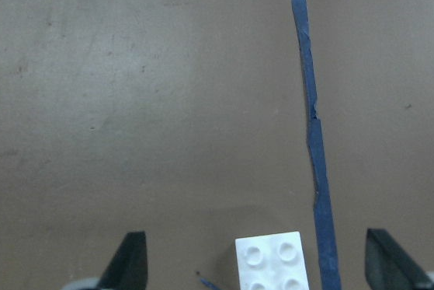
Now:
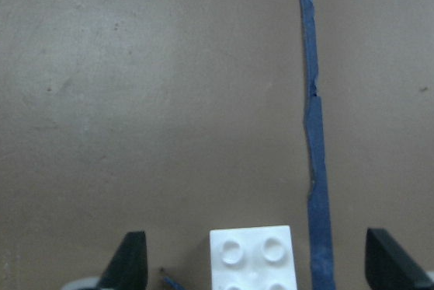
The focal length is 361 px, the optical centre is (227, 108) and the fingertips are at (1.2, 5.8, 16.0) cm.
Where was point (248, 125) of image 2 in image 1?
[260, 147]
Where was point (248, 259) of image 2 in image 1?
[268, 260]
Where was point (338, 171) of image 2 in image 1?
[338, 182]
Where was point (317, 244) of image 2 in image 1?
[324, 244]
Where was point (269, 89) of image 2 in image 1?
[275, 115]
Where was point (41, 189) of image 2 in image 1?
[94, 212]
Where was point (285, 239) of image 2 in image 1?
[296, 243]
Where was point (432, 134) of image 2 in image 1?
[417, 145]
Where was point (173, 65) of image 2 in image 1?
[194, 100]
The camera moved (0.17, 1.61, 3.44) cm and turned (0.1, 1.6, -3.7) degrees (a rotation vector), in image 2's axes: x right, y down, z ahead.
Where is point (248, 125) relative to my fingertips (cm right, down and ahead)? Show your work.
Same point in image 1: (260, 147)
Lens distortion: small
With the camera's turn undone = (260, 147) rotated by (-0.1, -1.6, 3.7) degrees = (247, 149)
Shift in y = 149 − 125 = 24 px
Pixels from centre = 149 − 108 = 41 px
Depth = (focal length × move down − pixels from centre × move ahead) / shift = (361 × 1.61 − 41 × 3.44) / 24 = (581.21 − 141.04) / 24 = 440.17 / 24 = 18.3 cm
Right of the camera = (x − centre x) × depth / focal length = (248 − 227) × 18.3 / 361 = 1.1 cm
Down from the camera = (y − centre y) × depth / focal length = (125 − 108) × 18.3 / 361 = 0.9 cm
From the fingertips = (right, down, depth) − fingertips = (1.1, 0.9, 18.3) − (1.2, 5.8, 16.0) = (-0.1, -4.9, 2.3) cm
Between the fingers? no
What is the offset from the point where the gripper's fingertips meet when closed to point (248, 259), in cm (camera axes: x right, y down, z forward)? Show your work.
Same point in image 1: (268, 260)
Lens distortion: small
With the camera's turn undone = (268, 260) rotated by (-0.1, -1.6, 3.7) degrees = (248, 262)
Shift in y = 262 − 259 = 3 px, too small to triangulate
Depth ≈ 13.7 cm
Right of the camera = (x − centre x) × depth / focal length = (248 − 227) × 13.7 / 361 = 0.8 cm
Down from the camera = (y − centre y) × depth / focal length = (259 − 108) × 13.7 / 361 = 5.7 cm
From the fingertips = (right, down, depth) − fingertips = (0.8, 5.7, 13.7) − (1.2, 5.8, 16.0) = (-0.4, -0.1, -2.3) cm
Between the fingers? yes
